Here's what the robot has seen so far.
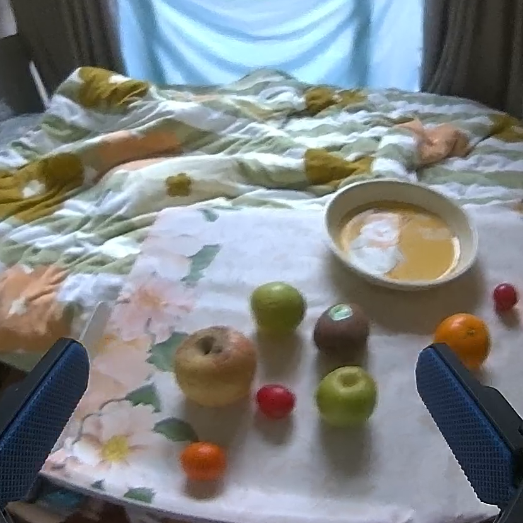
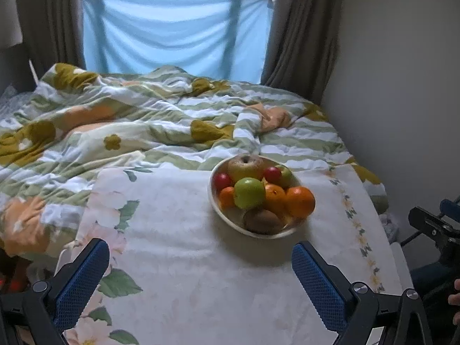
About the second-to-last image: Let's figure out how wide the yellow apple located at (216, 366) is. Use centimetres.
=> 6.9 centimetres
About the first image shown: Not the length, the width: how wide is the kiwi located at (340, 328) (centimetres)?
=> 5.2 centimetres
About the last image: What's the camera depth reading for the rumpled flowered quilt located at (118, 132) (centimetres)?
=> 75.6 centimetres
